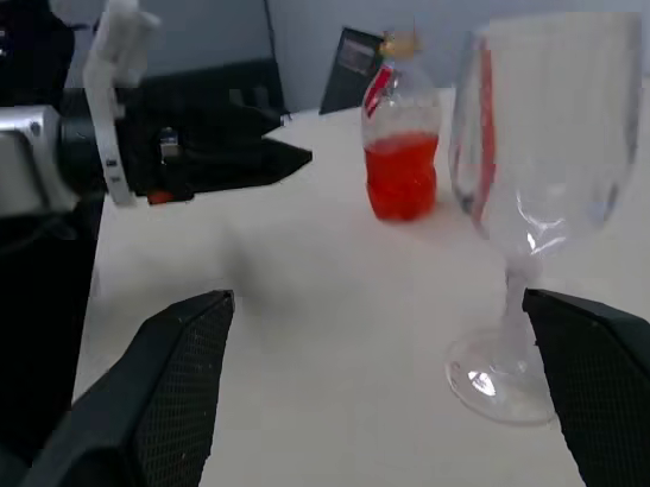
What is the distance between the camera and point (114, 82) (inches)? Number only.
10.5

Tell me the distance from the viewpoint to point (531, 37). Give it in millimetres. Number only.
153

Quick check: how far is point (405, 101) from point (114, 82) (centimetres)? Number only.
21.0

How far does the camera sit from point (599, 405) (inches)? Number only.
2.9

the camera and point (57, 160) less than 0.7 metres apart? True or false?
true

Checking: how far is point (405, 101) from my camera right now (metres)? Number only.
0.367

